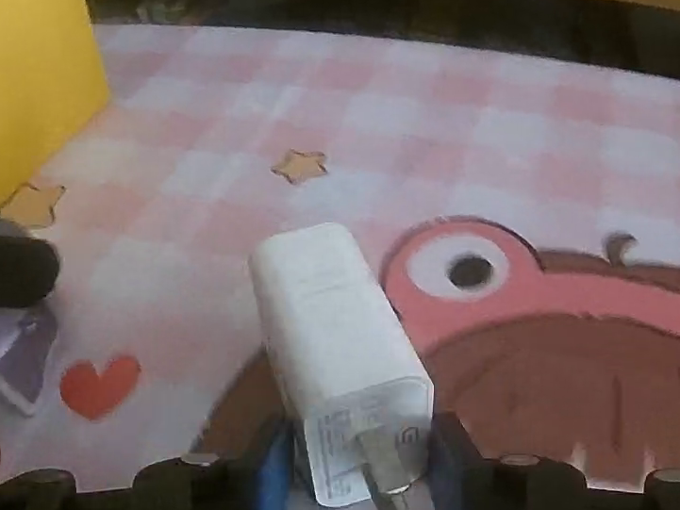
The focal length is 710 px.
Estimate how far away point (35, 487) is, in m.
0.082
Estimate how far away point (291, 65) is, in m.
0.317
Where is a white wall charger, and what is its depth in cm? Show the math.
Position in the image: (342, 333)
Edge pixels: (282, 395), (415, 352)
Size in pixels = √((415 − 282)² + (395 − 352)²) = 140 px
Physical size ≈ 2.5 cm
Depth = focal length × physical size / size in pixels = 710 × 2.5 / 140 = 12.7 cm
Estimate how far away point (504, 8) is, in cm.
48.0
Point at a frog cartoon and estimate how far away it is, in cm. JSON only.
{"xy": [615, 295], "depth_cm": 20.1}
